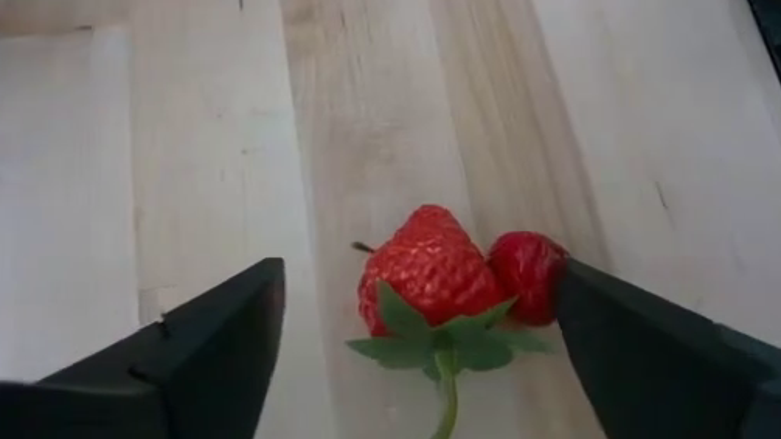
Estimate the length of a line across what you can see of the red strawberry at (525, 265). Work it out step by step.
Actual size ≈ 2.0 cm
Endpoints: (515, 318), (532, 233)
Size in pixels = √((532 - 515)² + (318 - 233)²) = 87 px
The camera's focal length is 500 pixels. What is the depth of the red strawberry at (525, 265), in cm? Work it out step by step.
Depth = focal length · actual size / size in pixels = 500 · 2.0 / 87 = 11.5 cm
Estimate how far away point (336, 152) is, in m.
0.139
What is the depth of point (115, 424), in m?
0.048
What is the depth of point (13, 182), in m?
0.136
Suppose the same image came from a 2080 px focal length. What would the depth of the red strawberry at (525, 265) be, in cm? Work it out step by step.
Depth = focal length · actual size / size in pixels = 2080 · 2.0 / 87 = 47.8 cm
